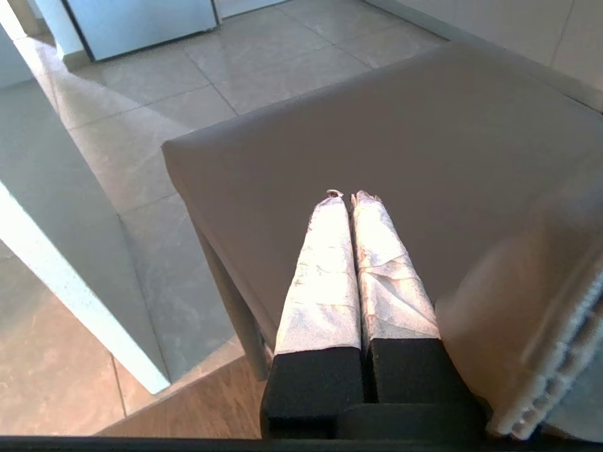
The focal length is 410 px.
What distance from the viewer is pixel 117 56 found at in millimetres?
2042

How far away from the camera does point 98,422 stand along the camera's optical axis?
803 mm

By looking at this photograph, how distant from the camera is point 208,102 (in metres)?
1.717

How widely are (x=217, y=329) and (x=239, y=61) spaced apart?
144.6cm

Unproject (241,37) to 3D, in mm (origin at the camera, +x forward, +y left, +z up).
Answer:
(2132, 309, 982)

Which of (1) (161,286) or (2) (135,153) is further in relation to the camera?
(2) (135,153)

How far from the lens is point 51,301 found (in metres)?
1.029

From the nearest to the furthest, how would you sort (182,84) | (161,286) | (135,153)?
(161,286) < (135,153) < (182,84)

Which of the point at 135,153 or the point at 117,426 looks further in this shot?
the point at 135,153

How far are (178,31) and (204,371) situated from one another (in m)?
1.877

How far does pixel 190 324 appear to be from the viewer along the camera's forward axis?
37.56 inches

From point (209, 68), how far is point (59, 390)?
153.8 cm

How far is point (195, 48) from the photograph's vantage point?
2087 mm

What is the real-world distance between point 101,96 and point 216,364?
1438 millimetres

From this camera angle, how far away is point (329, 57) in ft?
6.381

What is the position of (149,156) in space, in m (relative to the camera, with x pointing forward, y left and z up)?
(1.456, 0.536, 0.249)

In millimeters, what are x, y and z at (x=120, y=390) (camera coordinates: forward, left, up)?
(849, 378, -344)

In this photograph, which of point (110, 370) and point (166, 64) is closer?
point (110, 370)

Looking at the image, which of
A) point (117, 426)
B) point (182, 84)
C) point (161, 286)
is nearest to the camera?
point (117, 426)

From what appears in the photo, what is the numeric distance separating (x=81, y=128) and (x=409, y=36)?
1.541 metres

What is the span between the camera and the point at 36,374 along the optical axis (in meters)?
0.888

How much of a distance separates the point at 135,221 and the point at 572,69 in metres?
1.420

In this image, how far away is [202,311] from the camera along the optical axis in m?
0.978
